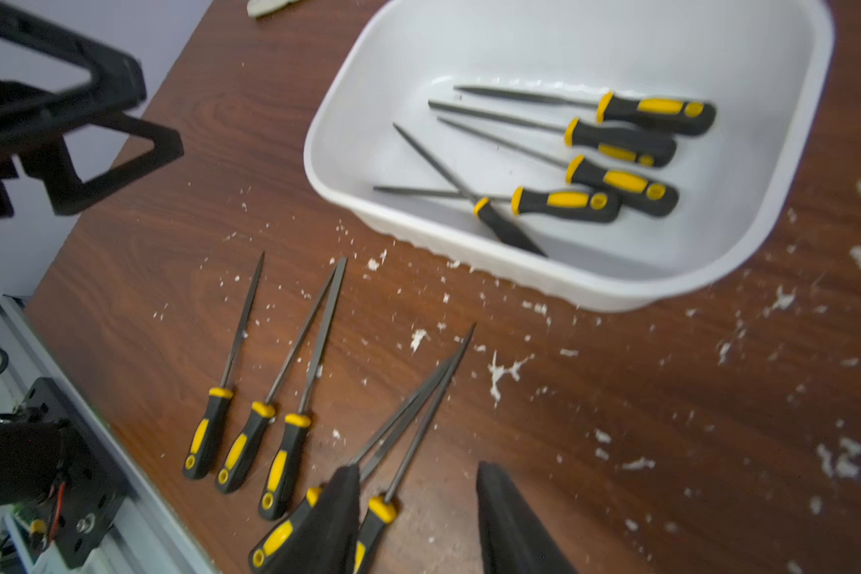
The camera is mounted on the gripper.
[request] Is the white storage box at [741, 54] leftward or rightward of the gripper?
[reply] Right.
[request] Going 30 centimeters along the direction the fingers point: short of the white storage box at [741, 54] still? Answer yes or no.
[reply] no
